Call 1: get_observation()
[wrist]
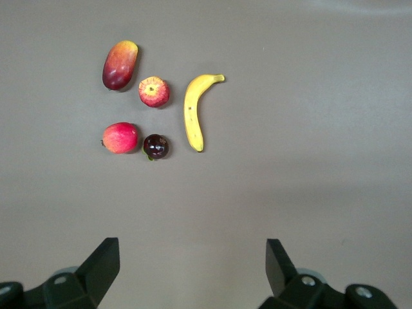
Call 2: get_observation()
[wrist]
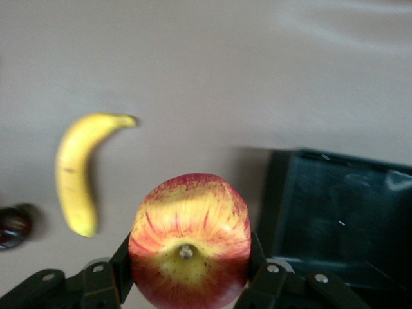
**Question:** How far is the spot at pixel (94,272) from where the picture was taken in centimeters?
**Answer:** 10.9

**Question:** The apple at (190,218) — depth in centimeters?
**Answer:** 11.9

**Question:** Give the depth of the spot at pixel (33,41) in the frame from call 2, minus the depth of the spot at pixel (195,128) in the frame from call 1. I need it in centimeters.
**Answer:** -24.2

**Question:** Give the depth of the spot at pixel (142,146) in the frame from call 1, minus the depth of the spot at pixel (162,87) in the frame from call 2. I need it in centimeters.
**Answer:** 25.8

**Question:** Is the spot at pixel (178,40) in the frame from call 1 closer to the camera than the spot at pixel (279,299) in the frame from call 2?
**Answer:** No

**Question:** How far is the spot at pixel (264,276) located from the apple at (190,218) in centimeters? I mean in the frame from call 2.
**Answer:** 4.1

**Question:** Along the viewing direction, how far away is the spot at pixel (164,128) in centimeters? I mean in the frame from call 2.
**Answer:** 38.3

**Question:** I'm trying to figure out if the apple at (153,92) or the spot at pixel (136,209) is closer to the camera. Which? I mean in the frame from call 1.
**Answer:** apple at (153,92)

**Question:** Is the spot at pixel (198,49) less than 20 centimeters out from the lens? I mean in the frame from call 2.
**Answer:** No

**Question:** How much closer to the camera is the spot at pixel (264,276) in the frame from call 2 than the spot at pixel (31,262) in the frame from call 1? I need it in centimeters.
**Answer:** 56.5

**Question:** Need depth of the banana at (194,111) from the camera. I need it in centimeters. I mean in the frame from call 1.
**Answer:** 58.9

